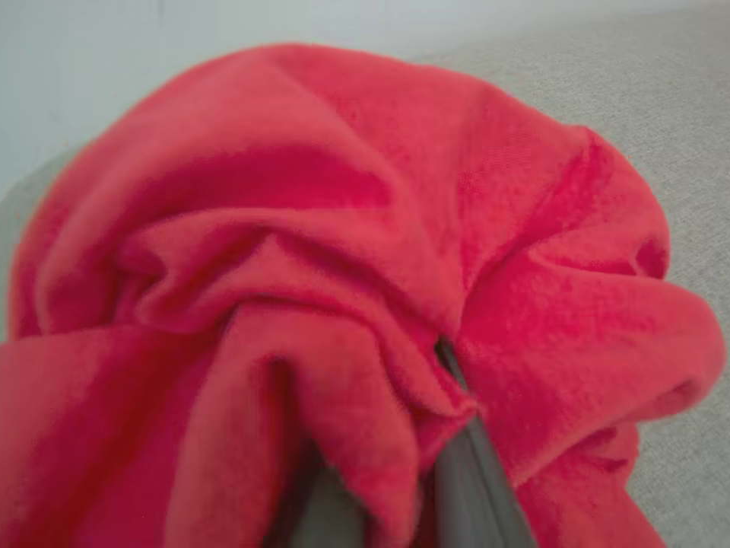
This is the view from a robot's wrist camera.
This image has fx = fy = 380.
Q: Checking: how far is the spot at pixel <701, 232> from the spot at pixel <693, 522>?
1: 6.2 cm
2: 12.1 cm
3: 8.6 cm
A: 2: 12.1 cm
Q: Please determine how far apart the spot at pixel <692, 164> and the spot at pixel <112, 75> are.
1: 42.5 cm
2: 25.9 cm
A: 1: 42.5 cm
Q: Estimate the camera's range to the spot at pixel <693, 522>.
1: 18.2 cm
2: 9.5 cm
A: 2: 9.5 cm
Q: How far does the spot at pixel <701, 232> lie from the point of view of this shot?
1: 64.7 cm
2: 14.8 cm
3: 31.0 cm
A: 2: 14.8 cm
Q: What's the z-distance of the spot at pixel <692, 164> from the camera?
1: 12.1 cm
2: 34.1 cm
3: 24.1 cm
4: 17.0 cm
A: 4: 17.0 cm
